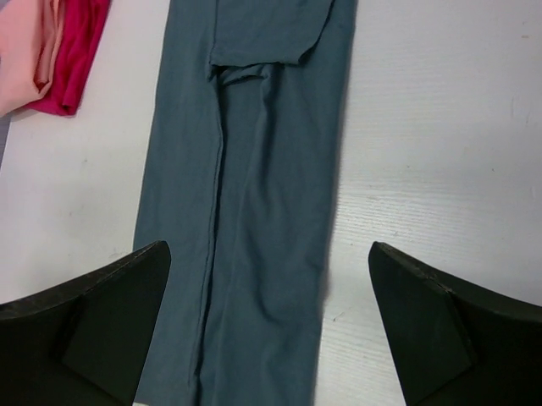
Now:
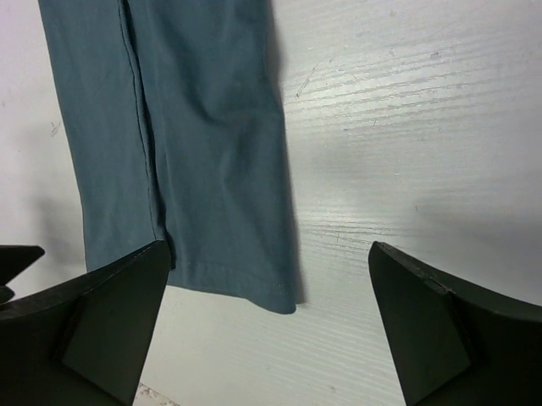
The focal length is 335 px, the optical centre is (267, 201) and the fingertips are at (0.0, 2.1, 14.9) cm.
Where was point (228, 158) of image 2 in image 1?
[273, 348]
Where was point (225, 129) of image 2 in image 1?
[277, 327]
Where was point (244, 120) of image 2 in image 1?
[292, 324]
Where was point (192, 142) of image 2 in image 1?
[247, 324]
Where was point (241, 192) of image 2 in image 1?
[278, 373]
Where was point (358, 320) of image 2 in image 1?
out of view
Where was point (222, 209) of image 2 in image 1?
[257, 380]
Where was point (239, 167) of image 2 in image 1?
[280, 357]
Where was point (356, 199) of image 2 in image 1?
out of view
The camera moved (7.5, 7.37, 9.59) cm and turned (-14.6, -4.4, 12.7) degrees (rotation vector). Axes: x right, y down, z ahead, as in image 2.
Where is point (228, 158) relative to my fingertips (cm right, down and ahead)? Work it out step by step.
In image 1: (273, 348)
Lens distortion: small
With the camera's turn undone = (273, 348) rotated by (14.6, 4.4, -12.7) degrees = (318, 249)
Parallax in y = 249 - 158 = 91 px
Pixels from centre = 249 - 201 = 48 px
Depth = (focal length * move down - pixels from centre * move ahead) / parallax = (335 * 7.37 - 48 * 9.59) / 91 = (2468.95 - 460.32) / 91 = 2008.63 / 91 = 22.1 cm
Right of the camera = (x - centre x) * depth / focal length = (228 - 267) * 22.1 / 335 = -2.6 cm
Down from the camera = (y - centre y) * depth / focal length = (158 - 201) * 22.1 / 335 = -2.8 cm
From the fingertips = (right, down, depth) - fingertips = (-2.6, -2.8, 22.1) - (0.0, 2.1, 14.9) = (-2.6, -4.9, 7.2) cm
Is that point where the fingertips would close? no
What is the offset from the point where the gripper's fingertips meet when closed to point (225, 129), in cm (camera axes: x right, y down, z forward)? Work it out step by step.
In image 1: (277, 327)
Lens distortion: small
With the camera's turn undone = (277, 327) rotated by (14.6, 4.4, -12.7) degrees = (318, 230)
Parallax in y = 230 - 129 = 101 px
Pixels from centre = 230 - 201 = 29 px
Depth = (focal length * move down - pixels from centre * move ahead) / parallax = (335 * 7.37 - 29 * 9.59) / 101 = (2468.95 - 278.11) / 101 = 2190.84 / 101 = 21.7 cm
Right of the camera = (x - centre x) * depth / focal length = (225 - 267) * 21.7 / 335 = -2.7 cm
Down from the camera = (y - centre y) * depth / focal length = (129 - 201) * 21.7 / 335 = -4.7 cm
From the fingertips = (right, down, depth) - fingertips = (-2.7, -4.7, 21.7) - (0.0, 2.1, 14.9) = (-2.7, -6.8, 6.8) cm
Is that point where the fingertips would close? no
